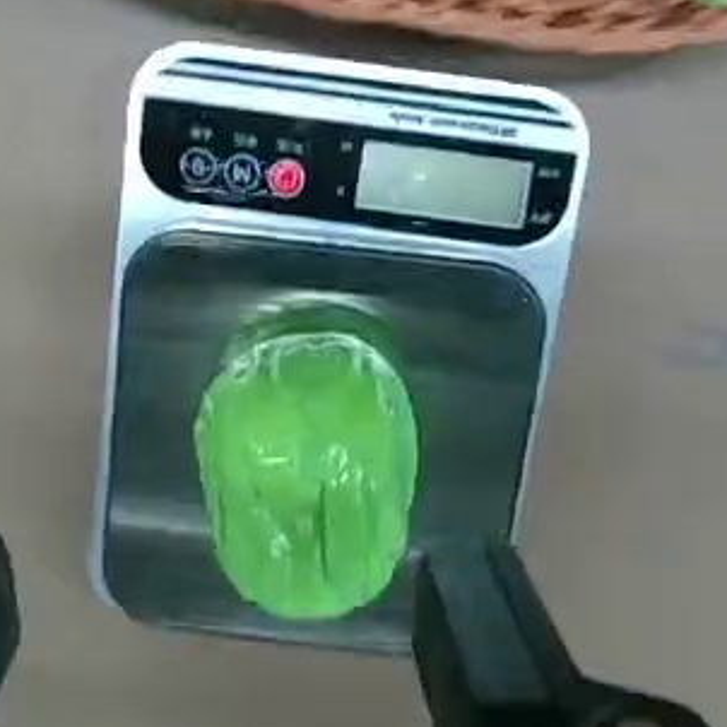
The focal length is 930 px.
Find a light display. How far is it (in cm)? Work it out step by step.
Position in the image: (441, 184)
Endpoints: (361, 174), (528, 196)
Size in the image = sqrt((528 - 361)**2 + (196 - 174)**2) = 168 px
Physical size ~ 5.4 cm
Depth = focal length * physical size / size in the image = 930 * 5.4 / 168 = 29.9 cm
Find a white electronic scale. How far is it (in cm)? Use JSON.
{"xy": [107, 480], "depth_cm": 32.1}
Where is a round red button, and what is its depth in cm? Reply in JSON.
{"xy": [285, 179], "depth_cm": 30.1}
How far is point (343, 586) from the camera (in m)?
0.243
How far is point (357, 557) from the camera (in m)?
0.242
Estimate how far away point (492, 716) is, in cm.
9.7
